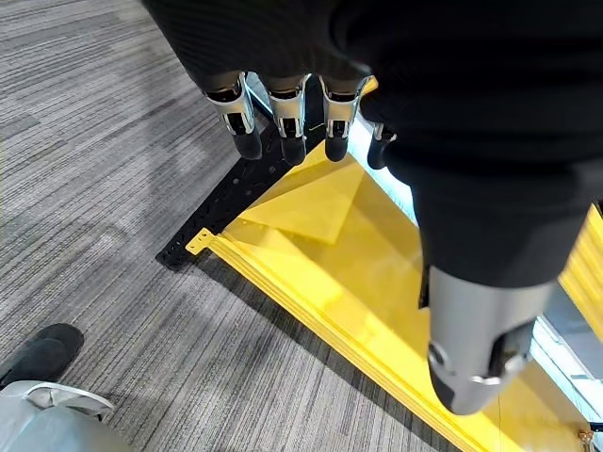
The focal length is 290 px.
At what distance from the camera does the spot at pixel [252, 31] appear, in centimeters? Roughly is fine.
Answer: 7 cm
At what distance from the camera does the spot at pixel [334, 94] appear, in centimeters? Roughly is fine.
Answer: 14 cm
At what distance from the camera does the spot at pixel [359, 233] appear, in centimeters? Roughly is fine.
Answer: 60 cm
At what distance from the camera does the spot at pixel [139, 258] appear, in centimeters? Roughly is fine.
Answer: 53 cm
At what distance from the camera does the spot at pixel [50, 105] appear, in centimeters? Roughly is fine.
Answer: 52 cm
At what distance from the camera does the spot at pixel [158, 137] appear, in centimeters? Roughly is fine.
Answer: 62 cm
